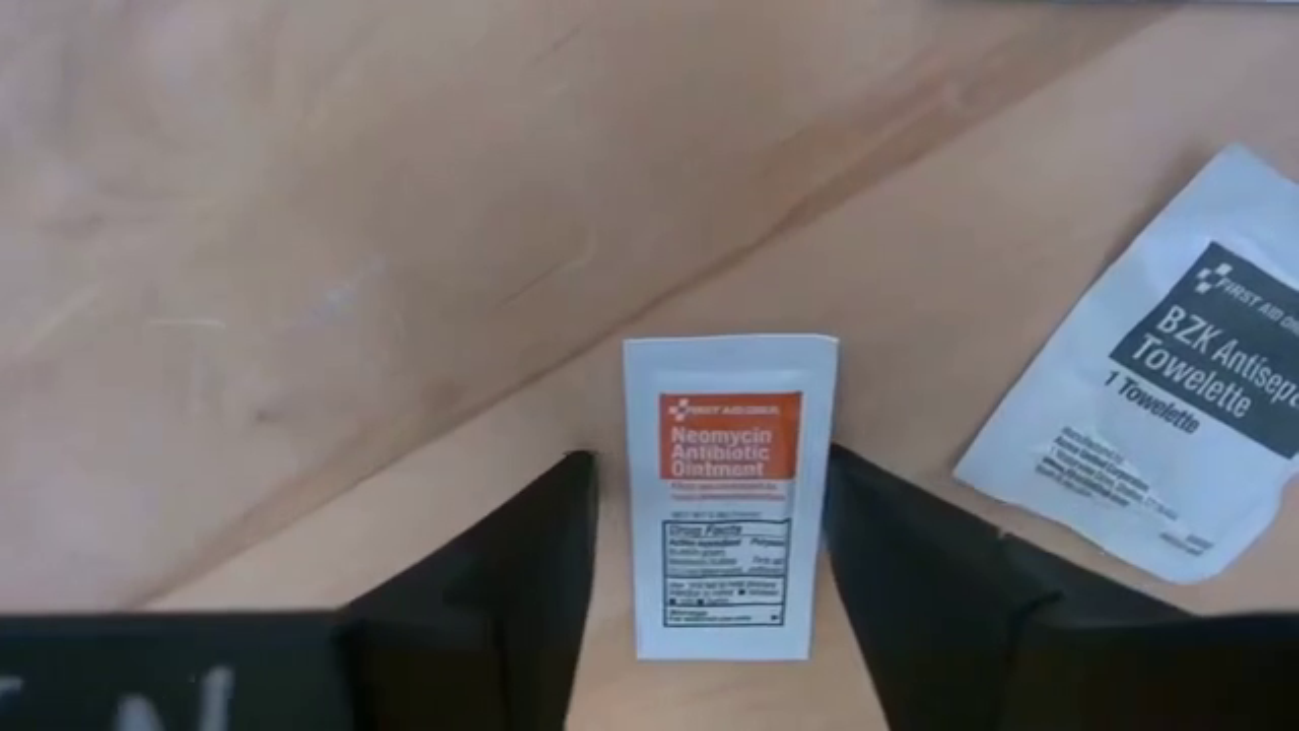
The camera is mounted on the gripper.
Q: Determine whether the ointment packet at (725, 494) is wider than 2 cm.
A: yes
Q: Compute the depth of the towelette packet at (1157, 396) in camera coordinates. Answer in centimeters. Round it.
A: ~10 cm
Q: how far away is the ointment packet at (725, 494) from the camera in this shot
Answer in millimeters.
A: ~104 mm
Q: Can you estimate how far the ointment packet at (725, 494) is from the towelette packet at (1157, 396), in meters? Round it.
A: ~0.07 m
